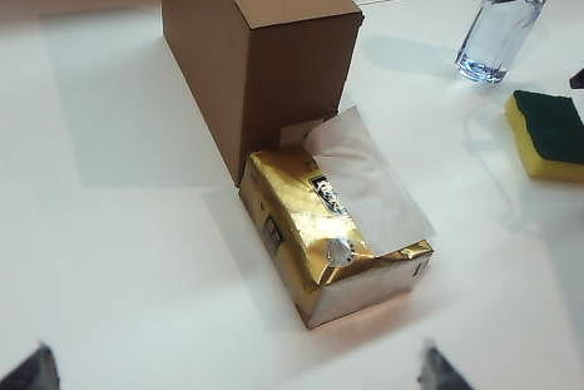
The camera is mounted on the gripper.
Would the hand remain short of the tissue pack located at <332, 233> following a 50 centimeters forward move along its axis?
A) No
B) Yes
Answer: A
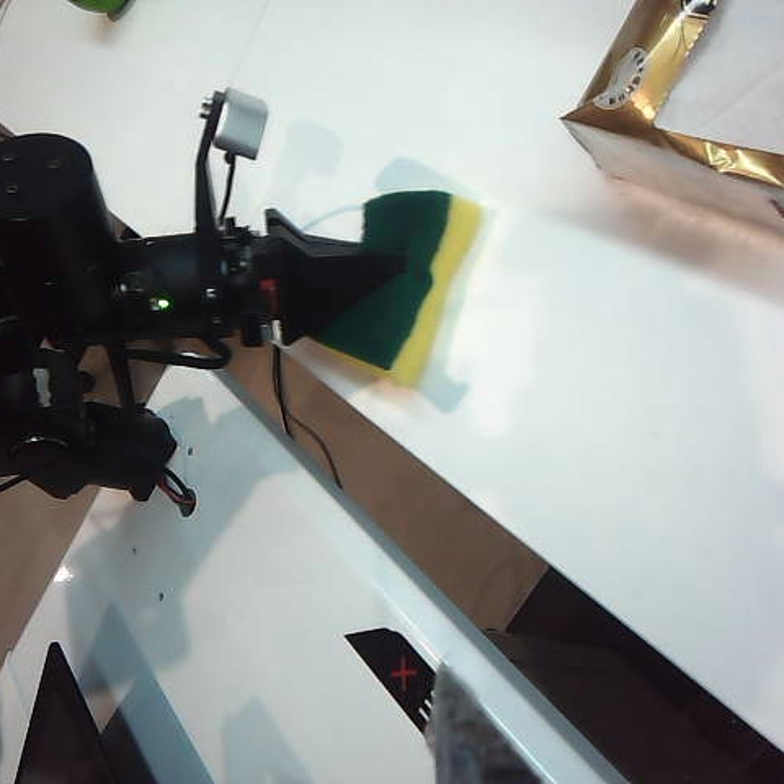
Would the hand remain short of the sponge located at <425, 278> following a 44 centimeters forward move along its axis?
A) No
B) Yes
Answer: A
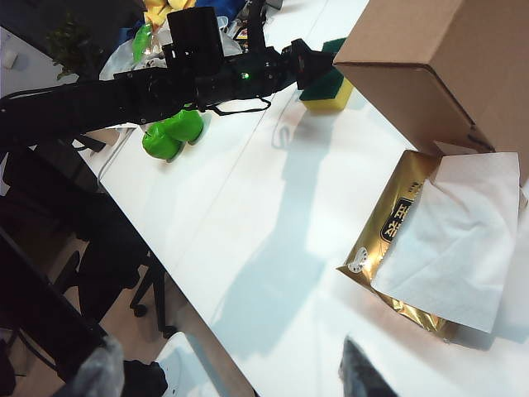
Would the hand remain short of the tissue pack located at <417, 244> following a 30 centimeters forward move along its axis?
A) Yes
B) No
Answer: B
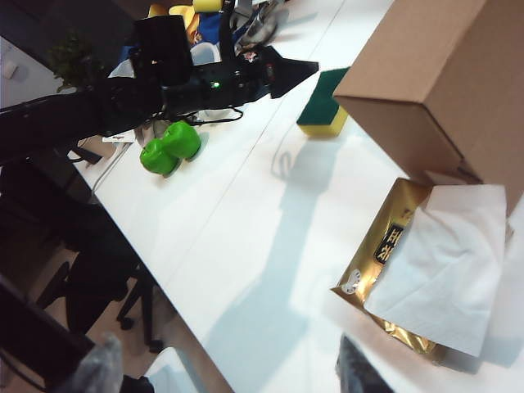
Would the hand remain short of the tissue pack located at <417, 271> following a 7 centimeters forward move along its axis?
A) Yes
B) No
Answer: A
